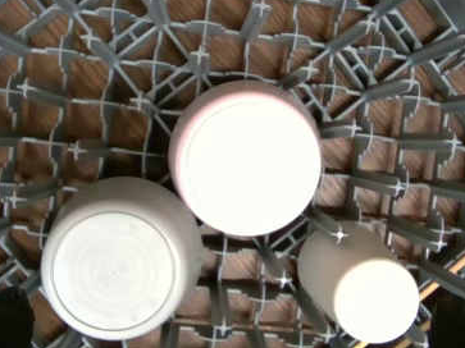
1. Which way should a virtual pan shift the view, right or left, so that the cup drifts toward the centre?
right
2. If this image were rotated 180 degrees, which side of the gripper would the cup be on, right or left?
left
